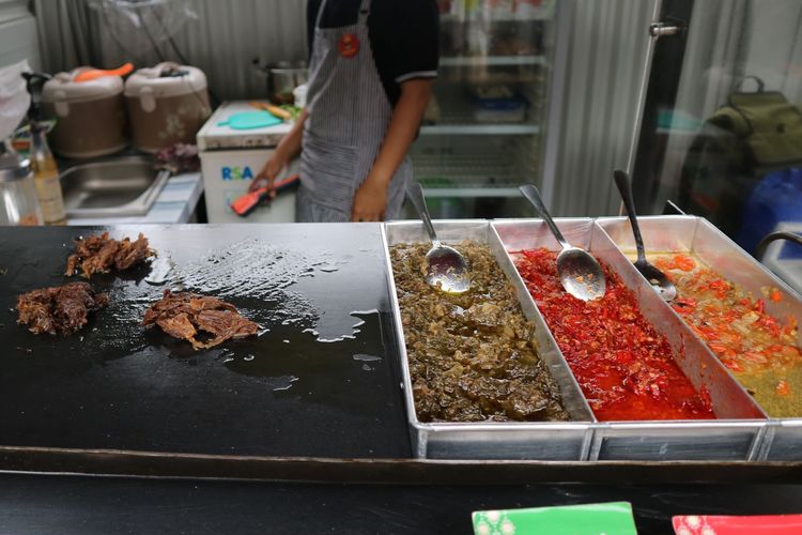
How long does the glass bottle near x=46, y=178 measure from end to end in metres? 0.29 metres
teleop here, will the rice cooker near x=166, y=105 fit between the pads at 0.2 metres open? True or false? false
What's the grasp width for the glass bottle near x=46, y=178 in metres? 0.07 metres
